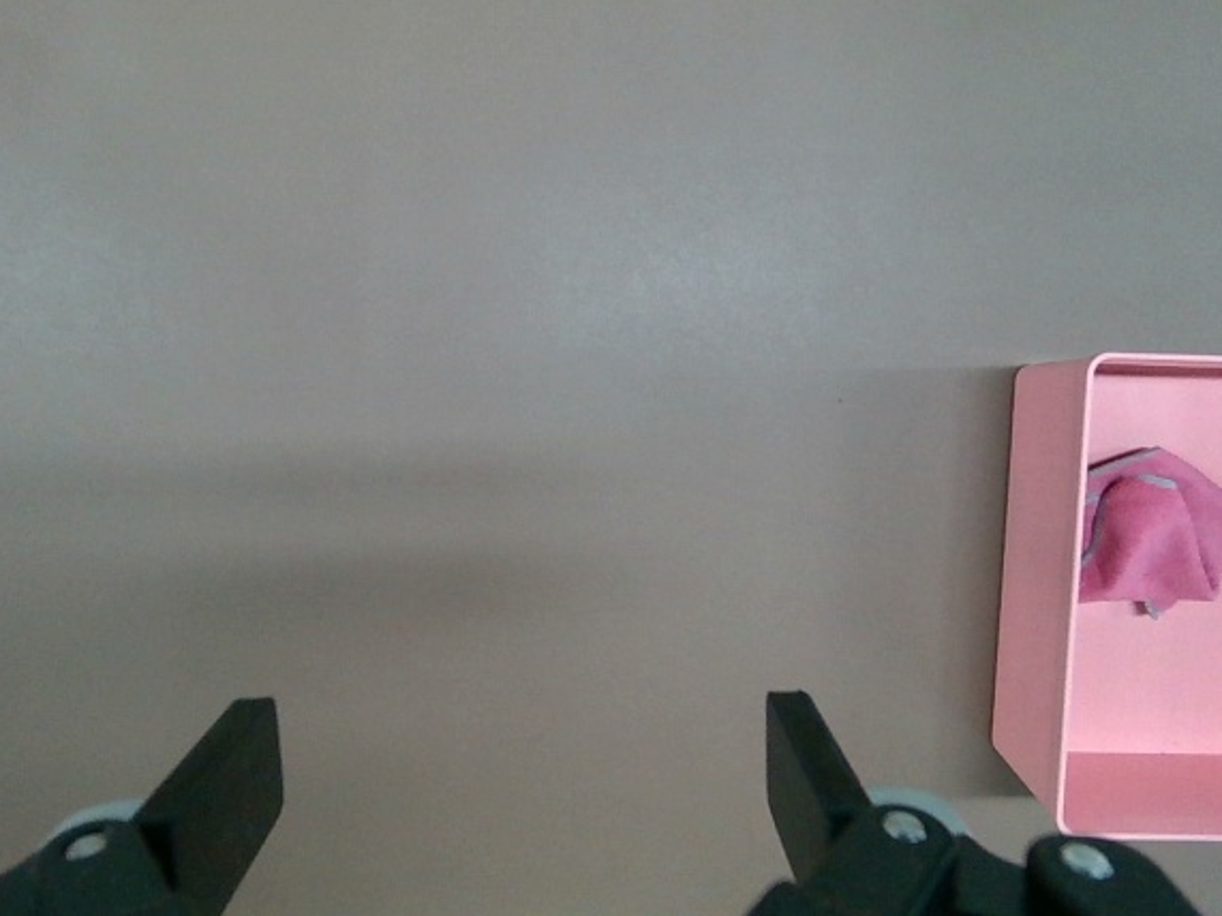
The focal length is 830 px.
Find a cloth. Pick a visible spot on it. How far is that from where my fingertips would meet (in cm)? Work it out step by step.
Where the fingertips would meet: at (526, 707), depth ≈ 16.4 cm
Cloth: at (1163, 525), depth ≈ 58.3 cm
Forward = object depth − fingertip depth = 58.3 − 16.4 = 41.9 cm
Right of the fingertips ≈ 42.4 cm
Down from the fingertips ≈ 2.5 cm
Total distance = √(forward² + right² + down²) = √(41.9² + 42.4² + 2.5²) = 59.7 cm
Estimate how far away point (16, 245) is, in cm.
59.8
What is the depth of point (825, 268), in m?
0.613
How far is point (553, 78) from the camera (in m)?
0.600
